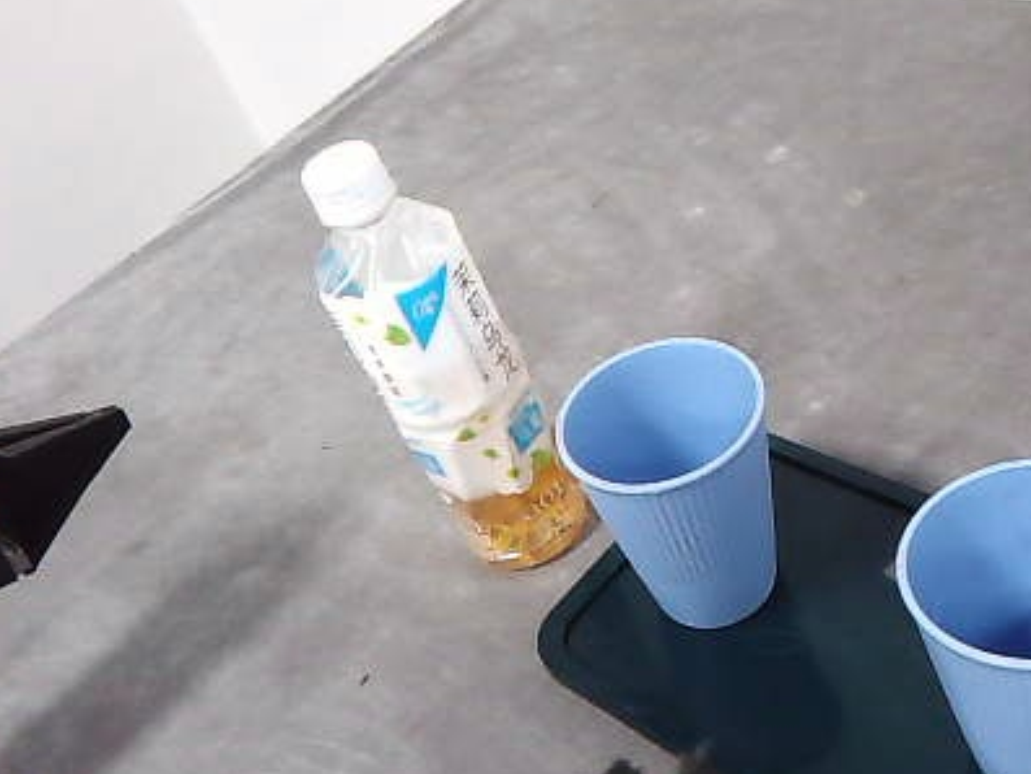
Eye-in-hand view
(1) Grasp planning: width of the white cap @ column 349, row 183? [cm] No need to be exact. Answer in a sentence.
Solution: Width-wise, the white cap @ column 349, row 183 comes in at 3 centimeters.
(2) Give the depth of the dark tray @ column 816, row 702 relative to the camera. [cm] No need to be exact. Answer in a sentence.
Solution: From the lens, the dark tray @ column 816, row 702 is about 46 centimeters away.
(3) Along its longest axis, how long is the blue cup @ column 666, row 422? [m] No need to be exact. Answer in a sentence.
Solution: The length of the blue cup @ column 666, row 422 is about 0.12 meters.
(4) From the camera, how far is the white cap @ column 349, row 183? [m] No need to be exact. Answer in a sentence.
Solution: The z-distance from the camera to the white cap @ column 349, row 183 is 0.43 meters.
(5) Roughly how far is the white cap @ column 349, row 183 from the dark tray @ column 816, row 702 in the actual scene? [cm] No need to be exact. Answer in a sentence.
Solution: distance from the white cap @ column 349, row 183 to the dark tray @ column 816, row 702 is roughly 27 centimeters
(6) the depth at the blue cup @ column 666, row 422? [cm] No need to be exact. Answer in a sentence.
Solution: The z-distance from the camera to the blue cup @ column 666, row 422 is 49 centimeters.
